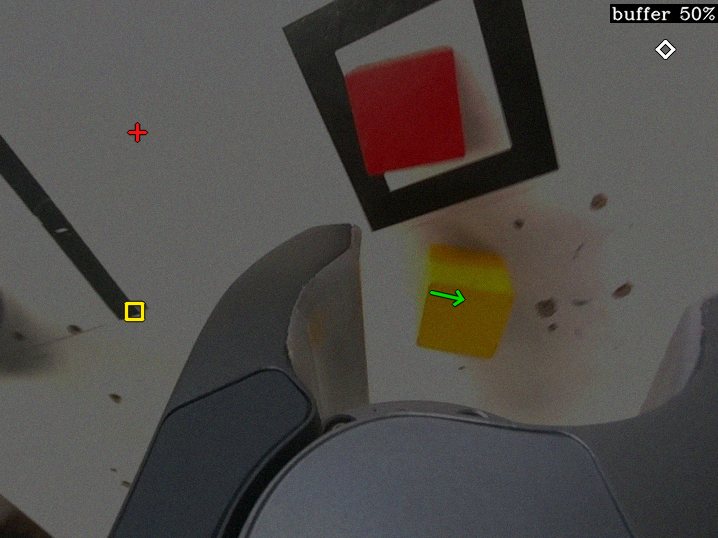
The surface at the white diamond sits 0.178 metres from the camera.
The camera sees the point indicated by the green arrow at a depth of 0.203 metres.
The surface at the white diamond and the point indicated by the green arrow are 0.132 metres apart.
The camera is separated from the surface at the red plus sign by 0.229 metres.
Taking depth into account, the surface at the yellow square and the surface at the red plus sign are 0.123 metres apart.
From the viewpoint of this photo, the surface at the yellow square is 0.292 metres away.
